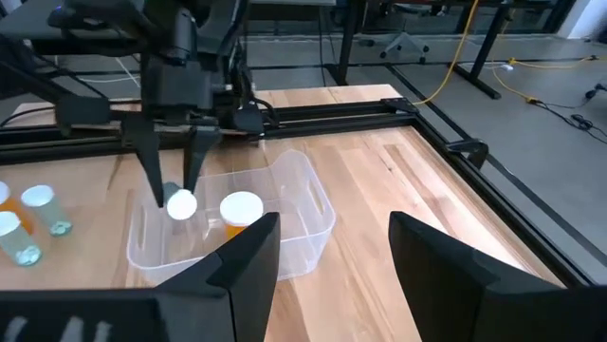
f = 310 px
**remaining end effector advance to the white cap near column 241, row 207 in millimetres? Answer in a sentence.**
In the gripper's forward direction, the gap from the tips to the white cap near column 241, row 207 measures 186 mm.

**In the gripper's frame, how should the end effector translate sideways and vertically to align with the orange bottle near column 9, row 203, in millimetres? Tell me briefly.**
Move the gripper 325 mm left and 87 mm down.

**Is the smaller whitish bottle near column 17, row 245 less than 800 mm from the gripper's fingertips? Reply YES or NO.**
YES

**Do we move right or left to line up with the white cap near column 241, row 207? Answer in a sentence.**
For alignment with the white cap near column 241, row 207, the direction of travel is left.

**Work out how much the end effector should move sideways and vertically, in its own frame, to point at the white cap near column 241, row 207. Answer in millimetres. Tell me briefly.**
Move 82 mm left and 90 mm down.

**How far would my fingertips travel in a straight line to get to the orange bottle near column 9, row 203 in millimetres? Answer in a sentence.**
The distance from the fingertips to the orange bottle near column 9, row 203 is 385 mm.

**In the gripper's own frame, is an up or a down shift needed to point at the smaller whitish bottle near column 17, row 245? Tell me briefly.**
It's down.

